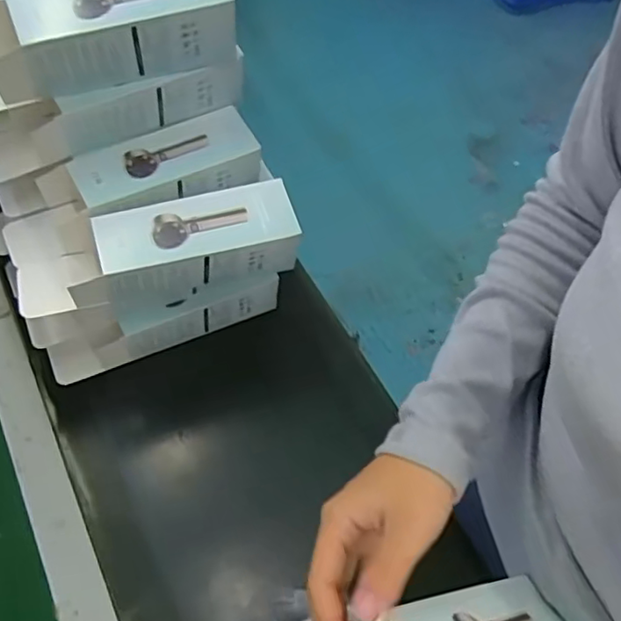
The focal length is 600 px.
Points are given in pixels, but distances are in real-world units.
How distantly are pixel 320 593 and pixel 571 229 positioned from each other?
0.863 ft

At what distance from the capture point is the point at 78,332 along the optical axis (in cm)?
55.5

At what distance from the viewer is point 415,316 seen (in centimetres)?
158.6

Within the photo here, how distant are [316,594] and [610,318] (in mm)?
203

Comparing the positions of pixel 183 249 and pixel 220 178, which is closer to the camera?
pixel 183 249

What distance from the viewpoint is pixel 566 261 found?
376 mm

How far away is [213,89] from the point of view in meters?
0.529

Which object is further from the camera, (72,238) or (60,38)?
(72,238)

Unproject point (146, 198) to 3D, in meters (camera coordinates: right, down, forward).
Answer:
(-0.139, -0.095, 0.503)

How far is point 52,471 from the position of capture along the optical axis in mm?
536

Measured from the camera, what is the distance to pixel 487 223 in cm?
180.0

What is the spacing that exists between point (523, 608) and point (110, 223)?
0.406 m

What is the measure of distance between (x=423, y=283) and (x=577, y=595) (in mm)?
1366

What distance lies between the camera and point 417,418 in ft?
1.165

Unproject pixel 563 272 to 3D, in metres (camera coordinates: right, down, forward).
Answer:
(0.158, -0.024, 0.376)

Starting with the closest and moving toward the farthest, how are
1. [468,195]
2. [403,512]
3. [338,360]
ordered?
[403,512] < [338,360] < [468,195]

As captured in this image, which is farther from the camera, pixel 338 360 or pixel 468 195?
pixel 468 195

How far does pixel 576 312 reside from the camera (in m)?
0.255

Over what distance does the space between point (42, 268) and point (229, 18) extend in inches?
10.38

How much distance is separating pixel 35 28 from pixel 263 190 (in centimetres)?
20.3

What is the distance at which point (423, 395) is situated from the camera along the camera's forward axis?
36.5 centimetres

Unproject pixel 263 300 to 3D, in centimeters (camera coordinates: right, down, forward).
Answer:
(-5.0, -1.0, 62.4)

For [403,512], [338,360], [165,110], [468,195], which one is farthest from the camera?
[468,195]
